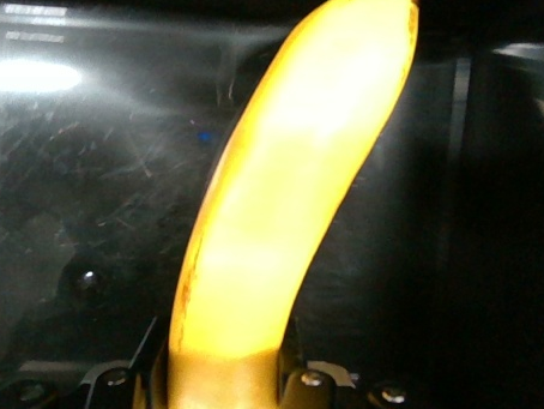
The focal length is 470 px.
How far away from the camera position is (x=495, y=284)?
178 millimetres

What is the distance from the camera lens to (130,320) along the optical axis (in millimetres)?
199

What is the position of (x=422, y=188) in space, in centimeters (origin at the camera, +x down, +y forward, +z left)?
(-0.7, 20.1, -6.4)

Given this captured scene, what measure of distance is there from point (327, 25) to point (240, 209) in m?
0.052

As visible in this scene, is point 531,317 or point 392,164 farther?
point 392,164

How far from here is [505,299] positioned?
0.174 meters

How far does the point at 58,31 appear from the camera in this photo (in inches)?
6.89

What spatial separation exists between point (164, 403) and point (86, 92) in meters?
0.119

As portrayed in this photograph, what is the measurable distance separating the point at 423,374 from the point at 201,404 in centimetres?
12.4

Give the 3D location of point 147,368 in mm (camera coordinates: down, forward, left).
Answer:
(45, 128, 34)

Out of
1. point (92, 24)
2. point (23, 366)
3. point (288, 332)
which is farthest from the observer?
point (23, 366)

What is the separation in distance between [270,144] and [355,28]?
0.036 m

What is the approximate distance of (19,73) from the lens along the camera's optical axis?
0.578ft

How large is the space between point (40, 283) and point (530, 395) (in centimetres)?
19.0

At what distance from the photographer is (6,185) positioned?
18.3cm

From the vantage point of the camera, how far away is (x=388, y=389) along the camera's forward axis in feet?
0.380

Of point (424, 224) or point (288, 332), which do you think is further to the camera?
point (424, 224)

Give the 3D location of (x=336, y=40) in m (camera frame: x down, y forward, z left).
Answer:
(-0.041, 0.116, -0.016)

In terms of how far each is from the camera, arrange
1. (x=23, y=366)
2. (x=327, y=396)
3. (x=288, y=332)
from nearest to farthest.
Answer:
(x=327, y=396)
(x=288, y=332)
(x=23, y=366)

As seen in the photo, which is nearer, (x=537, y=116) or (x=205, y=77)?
(x=537, y=116)

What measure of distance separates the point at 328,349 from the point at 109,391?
0.389 ft

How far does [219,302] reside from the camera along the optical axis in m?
0.125

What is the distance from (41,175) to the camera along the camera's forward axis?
0.184 m
